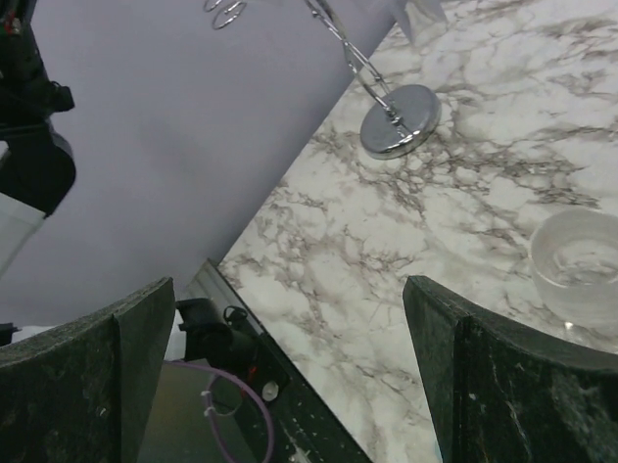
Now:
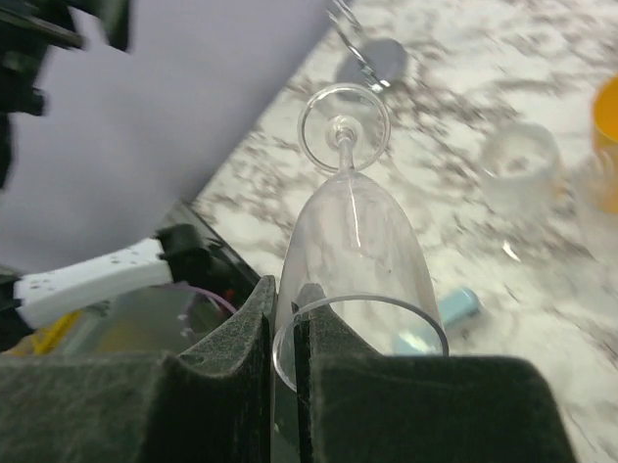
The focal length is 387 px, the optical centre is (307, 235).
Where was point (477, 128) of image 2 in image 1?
[526, 185]
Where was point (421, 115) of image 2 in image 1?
[458, 169]
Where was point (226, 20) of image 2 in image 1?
[247, 78]
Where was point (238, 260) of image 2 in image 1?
[262, 332]
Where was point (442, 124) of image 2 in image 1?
[483, 181]
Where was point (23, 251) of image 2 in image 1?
[51, 321]
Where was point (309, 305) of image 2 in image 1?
moved
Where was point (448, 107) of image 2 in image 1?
[489, 160]
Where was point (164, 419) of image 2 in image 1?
on the gripper
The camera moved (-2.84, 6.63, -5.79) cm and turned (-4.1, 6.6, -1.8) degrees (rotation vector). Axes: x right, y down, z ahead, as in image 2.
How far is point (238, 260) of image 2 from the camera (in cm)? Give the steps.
Match in image 1: (262, 332)
Lens distortion: small
Without the rotation = (262, 332) rotated by (4.1, -6.6, 1.8) degrees = (214, 303)
Disparity in y = 303 - 260 = 43 px
Pixels from centre = 303 - 235 = 68 px
Depth = (focal length * move down - pixels from centre * move ahead) / disparity = (387 * 6.63 - 68 * (-5.79)) / 43 = (2565.81 - (-393.72)) / 43 = 2959.53 / 43 = 68.8 cm
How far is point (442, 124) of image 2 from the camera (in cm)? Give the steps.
Match in image 1: (483, 181)
Lens distortion: small
Without the rotation = (483, 181) rotated by (4.1, -6.6, 1.8) degrees = (435, 160)
Disparity in y = 160 - 124 = 36 px
Pixels from centre = 160 - 235 = -75 px
Depth = (focal length * move down - pixels from centre * move ahead) / disparity = (387 * 6.63 - (-75) * (-5.79)) / 36 = (2565.81 - 434.25) / 36 = 2131.56 / 36 = 59.2 cm
